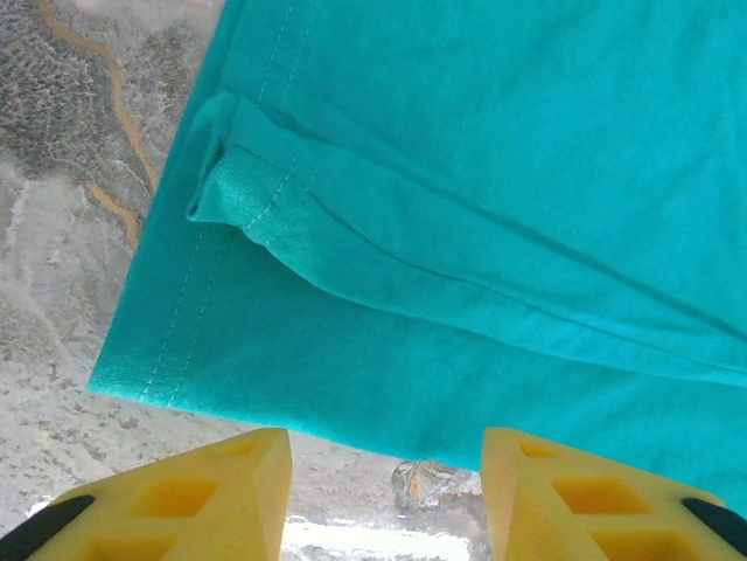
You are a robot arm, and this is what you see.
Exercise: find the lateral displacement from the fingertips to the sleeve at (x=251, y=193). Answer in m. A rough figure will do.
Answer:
Best guess: 0.03 meters left.
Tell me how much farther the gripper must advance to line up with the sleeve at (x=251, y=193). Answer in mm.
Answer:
Something like 39 millimeters.
